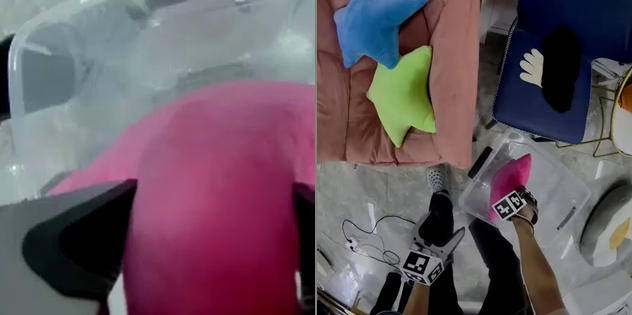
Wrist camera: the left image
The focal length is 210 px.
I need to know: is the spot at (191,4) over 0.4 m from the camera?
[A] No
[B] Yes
[A]
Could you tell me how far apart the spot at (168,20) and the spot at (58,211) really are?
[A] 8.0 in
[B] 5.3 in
[A]
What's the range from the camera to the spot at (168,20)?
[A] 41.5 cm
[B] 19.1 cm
[B]
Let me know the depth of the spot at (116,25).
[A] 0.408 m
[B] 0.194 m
[B]
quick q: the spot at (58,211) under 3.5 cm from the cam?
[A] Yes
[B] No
[B]
